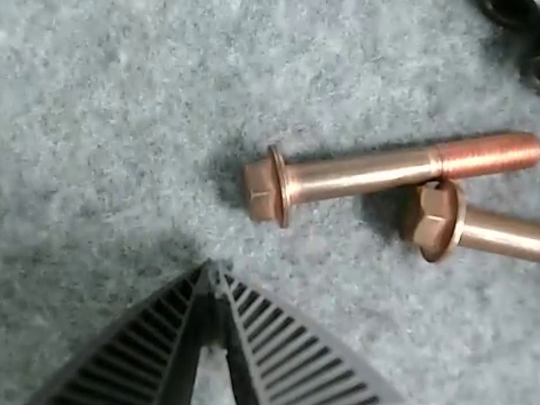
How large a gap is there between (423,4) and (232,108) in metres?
0.058

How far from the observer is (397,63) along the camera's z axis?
13.9 cm

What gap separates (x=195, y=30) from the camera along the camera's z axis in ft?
0.456

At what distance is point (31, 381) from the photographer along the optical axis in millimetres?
134

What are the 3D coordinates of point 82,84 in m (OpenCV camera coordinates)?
(-0.051, -0.032, 0.138)

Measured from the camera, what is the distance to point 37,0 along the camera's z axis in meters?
0.139

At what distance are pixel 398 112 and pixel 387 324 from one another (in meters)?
0.055

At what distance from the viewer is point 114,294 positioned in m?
0.135

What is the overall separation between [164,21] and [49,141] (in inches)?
1.77

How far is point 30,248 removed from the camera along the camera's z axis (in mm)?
136

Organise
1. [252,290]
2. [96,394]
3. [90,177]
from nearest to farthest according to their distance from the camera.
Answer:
[96,394], [252,290], [90,177]

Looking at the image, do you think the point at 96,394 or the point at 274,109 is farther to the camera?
the point at 274,109

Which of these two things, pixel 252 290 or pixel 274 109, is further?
pixel 274 109

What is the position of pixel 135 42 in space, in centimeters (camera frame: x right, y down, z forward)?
(-3.7, -4.3, 13.9)

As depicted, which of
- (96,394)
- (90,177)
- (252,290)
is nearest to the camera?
(96,394)

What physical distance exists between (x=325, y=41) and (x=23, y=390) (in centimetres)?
12.3

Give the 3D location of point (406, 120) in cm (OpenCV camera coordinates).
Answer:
(3.6, -2.2, 13.8)

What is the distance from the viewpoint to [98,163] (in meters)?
0.137

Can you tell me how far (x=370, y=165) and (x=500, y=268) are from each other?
0.145 feet

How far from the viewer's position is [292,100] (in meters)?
0.138

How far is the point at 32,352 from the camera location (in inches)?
5.29

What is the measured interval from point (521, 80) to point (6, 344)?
15.3cm
